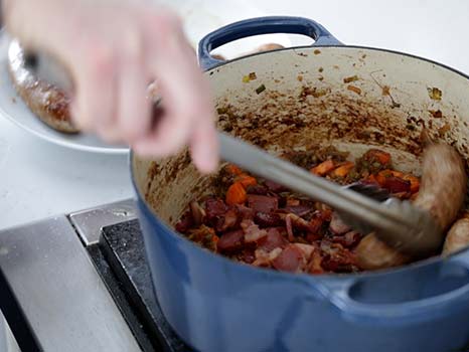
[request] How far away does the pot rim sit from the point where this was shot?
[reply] 88.4 cm
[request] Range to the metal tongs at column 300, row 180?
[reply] 90.6 cm
